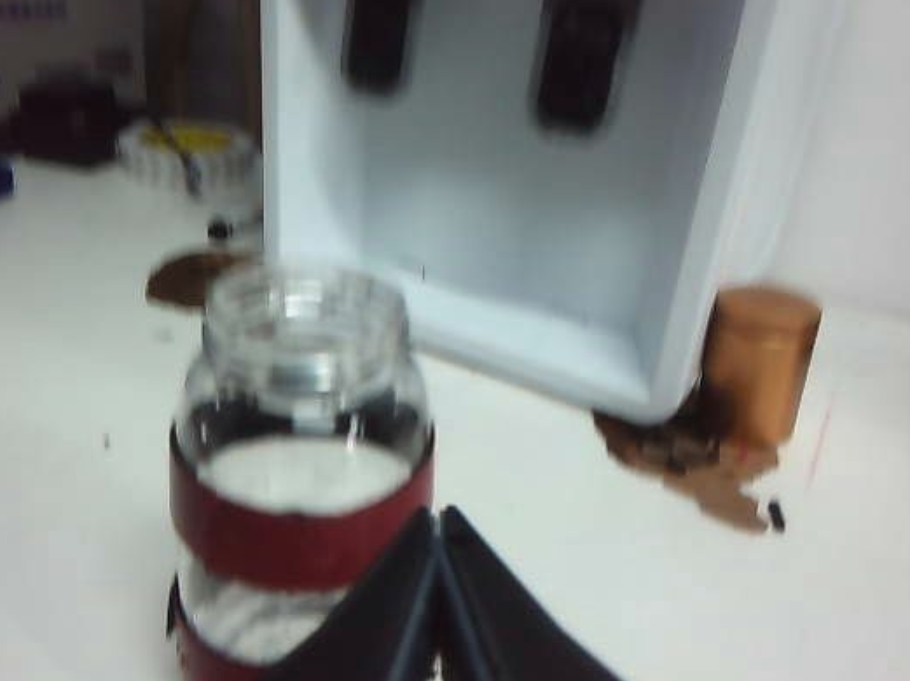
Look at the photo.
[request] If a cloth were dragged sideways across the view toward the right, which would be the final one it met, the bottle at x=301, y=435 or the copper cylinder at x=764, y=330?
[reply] The copper cylinder.
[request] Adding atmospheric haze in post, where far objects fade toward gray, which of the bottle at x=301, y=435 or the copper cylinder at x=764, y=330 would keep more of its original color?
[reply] The bottle.
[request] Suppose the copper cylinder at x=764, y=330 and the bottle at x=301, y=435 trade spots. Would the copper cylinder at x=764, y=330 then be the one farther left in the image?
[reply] Yes.
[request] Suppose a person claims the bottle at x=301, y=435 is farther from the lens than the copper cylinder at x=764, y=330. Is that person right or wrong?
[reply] Wrong.
